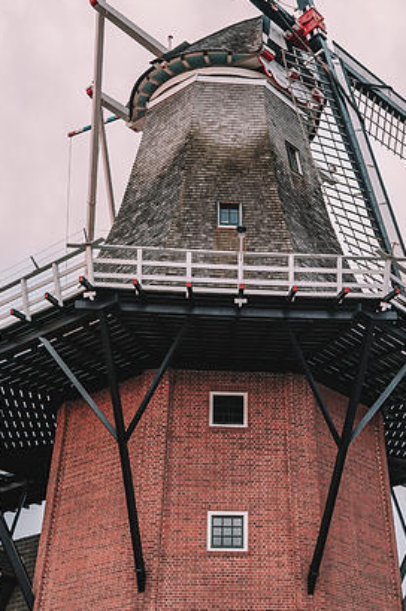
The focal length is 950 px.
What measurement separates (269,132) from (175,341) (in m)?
8.56

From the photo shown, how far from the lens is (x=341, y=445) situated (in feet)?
65.8

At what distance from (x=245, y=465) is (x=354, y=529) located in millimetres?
3142

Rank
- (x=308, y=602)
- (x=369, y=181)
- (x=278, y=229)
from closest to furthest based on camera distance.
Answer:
(x=308, y=602)
(x=278, y=229)
(x=369, y=181)

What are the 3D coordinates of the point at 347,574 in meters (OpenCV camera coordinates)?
(3.30, 6.17, 21.34)

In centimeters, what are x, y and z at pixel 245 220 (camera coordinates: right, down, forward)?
(109, -214, 2404)

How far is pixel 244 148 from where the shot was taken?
25.8m

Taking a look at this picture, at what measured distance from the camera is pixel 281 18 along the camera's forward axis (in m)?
34.0

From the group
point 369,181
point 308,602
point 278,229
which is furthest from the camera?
point 369,181

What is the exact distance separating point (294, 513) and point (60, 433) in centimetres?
685

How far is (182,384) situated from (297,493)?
12.3 feet

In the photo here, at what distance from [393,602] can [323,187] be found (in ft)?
39.4

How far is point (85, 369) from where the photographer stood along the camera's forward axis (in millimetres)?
23671

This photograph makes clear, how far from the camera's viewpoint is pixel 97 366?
922 inches

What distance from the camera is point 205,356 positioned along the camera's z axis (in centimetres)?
2253

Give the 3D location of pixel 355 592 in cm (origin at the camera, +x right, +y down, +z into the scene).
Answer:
(352, 662, 2141)

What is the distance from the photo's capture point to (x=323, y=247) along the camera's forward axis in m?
24.6

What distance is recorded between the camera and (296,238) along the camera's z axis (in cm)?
2369

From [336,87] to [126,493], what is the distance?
1680 cm

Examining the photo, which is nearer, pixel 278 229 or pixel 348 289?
pixel 348 289

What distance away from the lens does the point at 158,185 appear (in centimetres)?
2585

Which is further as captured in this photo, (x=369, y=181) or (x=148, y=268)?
(x=369, y=181)
